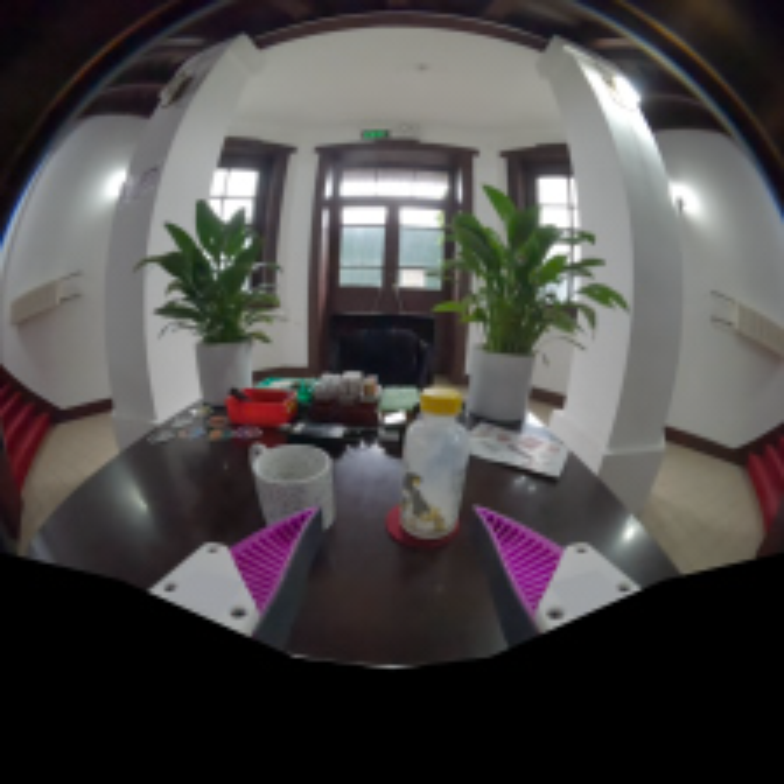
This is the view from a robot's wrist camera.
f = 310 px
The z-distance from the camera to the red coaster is 33.5 centimetres.
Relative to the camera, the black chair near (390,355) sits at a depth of 109.5 centimetres.
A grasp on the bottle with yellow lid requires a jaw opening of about 6.6 centimetres.
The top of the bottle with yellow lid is 16.8 centimetres above the table.
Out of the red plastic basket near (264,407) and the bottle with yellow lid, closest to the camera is the bottle with yellow lid.
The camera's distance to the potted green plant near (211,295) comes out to 57.8 centimetres.
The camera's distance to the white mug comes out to 36.7 centimetres.
